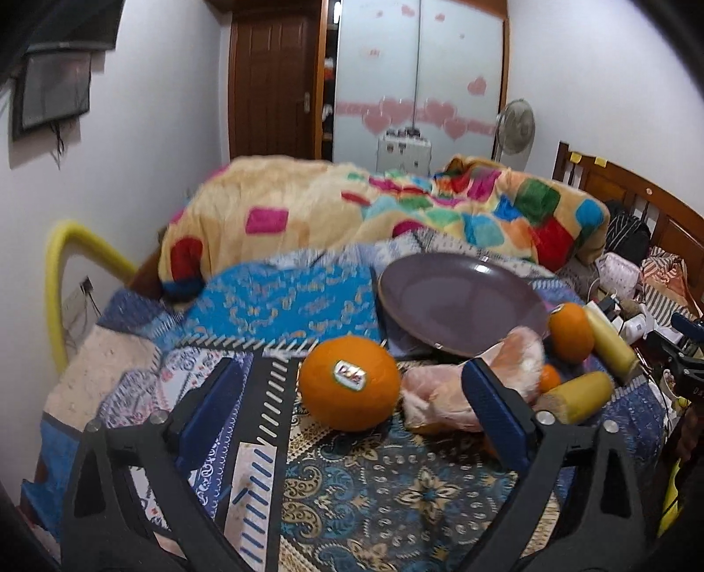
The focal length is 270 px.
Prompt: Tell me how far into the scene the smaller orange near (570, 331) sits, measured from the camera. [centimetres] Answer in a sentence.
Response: The smaller orange near (570, 331) is at a depth of 18.9 centimetres.

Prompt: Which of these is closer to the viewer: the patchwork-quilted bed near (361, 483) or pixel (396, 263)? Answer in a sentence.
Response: For the patchwork-quilted bed near (361, 483) versus pixel (396, 263), closer to the camera is the patchwork-quilted bed near (361, 483).

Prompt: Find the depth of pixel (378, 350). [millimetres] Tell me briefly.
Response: Pixel (378, 350) is at a depth of 165 millimetres.

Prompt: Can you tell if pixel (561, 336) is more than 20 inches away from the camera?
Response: nope

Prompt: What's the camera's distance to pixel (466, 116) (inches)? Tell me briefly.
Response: The camera sees pixel (466, 116) at a depth of 68.8 inches.

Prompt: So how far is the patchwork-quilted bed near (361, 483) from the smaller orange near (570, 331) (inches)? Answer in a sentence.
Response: The estimated distance from the smaller orange near (570, 331) to the patchwork-quilted bed near (361, 483) is 8.7 inches.

